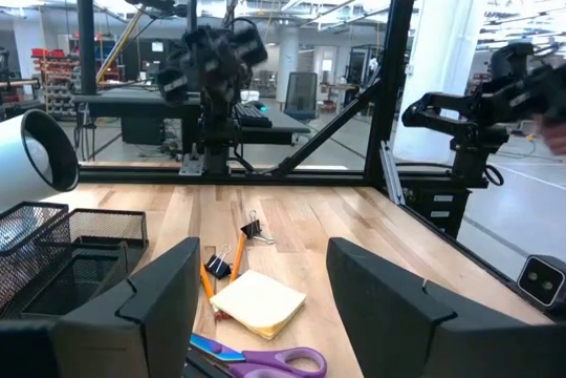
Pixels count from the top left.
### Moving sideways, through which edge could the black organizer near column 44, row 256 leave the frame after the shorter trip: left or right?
left

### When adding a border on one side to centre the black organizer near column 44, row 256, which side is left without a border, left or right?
right

